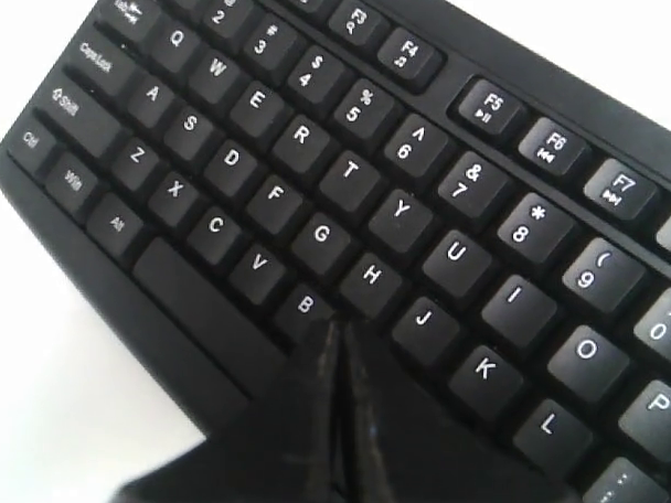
tool-frame move to the keyboard near [244, 169] - left: 0.03 metres / up: 0.03 metres / forward: 0.06 metres
